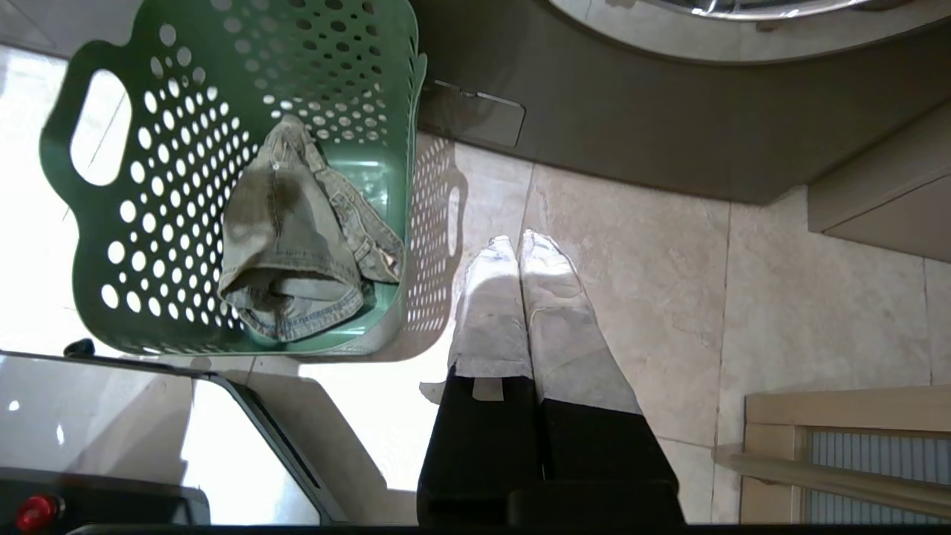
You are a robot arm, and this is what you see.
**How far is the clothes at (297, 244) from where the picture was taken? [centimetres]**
56.9 cm

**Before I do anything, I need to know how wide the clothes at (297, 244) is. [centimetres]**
21.0 cm

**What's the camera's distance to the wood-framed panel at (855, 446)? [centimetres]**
49.7 cm

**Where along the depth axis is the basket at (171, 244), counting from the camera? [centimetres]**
49.4 cm

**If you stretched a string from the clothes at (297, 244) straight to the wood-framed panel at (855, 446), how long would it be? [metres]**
0.654 m

